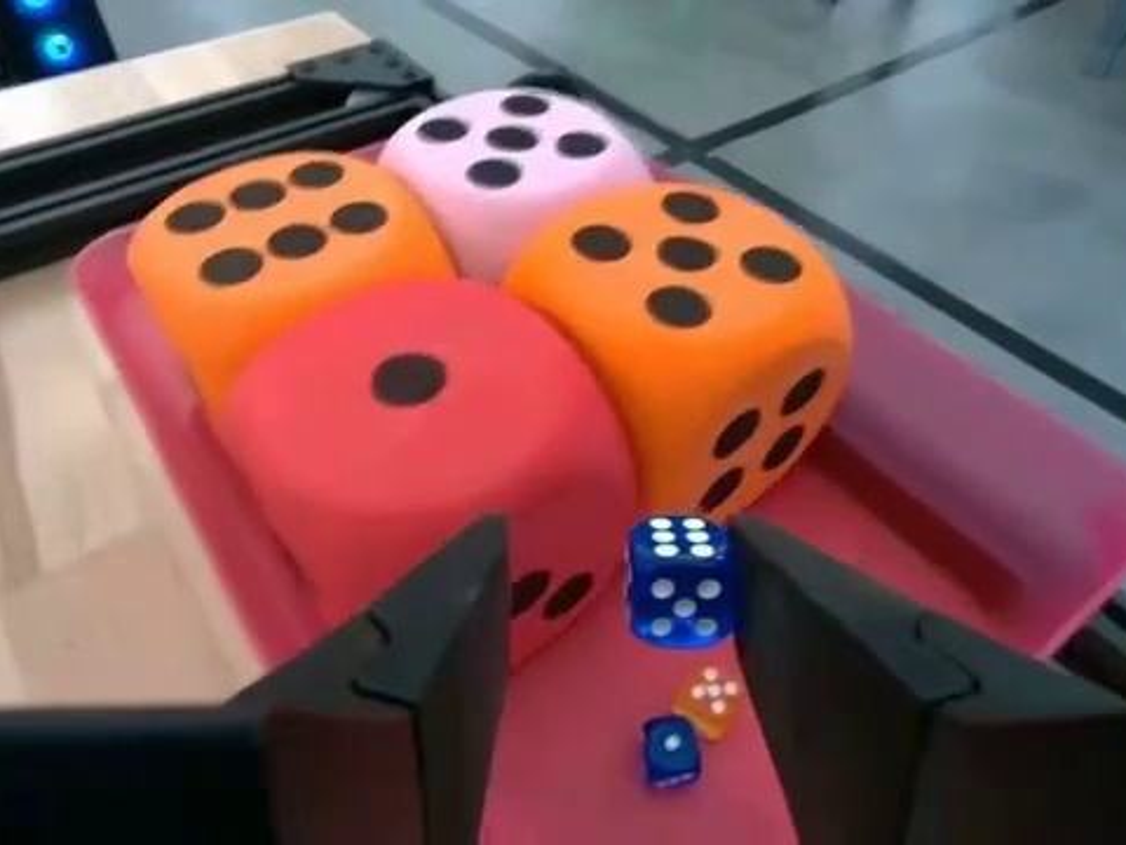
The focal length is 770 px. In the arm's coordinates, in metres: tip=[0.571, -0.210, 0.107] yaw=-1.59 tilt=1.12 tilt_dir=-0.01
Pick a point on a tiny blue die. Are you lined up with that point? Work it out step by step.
Tiny blue die: pixel (683, 583)
Spot straight below the gripper: (629, 546)
Error right in the image ≈ 0.007 m
Error up in the image ≈ -0.005 m
Image right, in the arm's axes = (cos(yaw), sin(yaw)) = (cos(-1.59), sin(-1.59)) = (-0.019, -1.000)
Image up, in the arm's axes = (-sin(yaw), cos(yaw)) = (1.000, -0.019)
Move = error right × image right + error up × image up = 0.007 × (-0.019, -1.000) + (-0.005) × (1.000, -0.019) = (-0.005, -0.007) m
New position = tip + move = (0.571, -0.210) + (-0.005, -0.007) = (0.566, -0.217) m
Length of the move = √((-0.005)² + (-0.007)²) = 0.009 m
Lined up (within 0.02 m)? 0.009 < 0.02, so yes
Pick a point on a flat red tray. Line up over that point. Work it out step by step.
Flat red tray: pixel (981, 508)
Spot straight below the gripper: (629, 546)
Error right in the image ≈ 0.112 m
Error up in the image ≈ 0.072 m
Image right, in the arm's axes = (cos(yaw), sin(yaw)) = (cos(-1.59), sin(-1.59)) = (-0.019, -1.000)
Image up, in the arm's axes = (-sin(yaw), cos(yaw)) = (1.000, -0.019)
Move = error right × image right + error up × image up = 0.112 × (-0.019, -1.000) + 0.072 × (1.000, -0.019) = (0.070, -0.113) m
New position = tip + move = (0.571, -0.210) + (0.070, -0.113) = (0.641, -0.323) m
Length of the move = √(0.070² + (-0.113)²) = 0.133 m
Already lined up (within 0.02 m)? 0.133 ≥ 0.02, so no
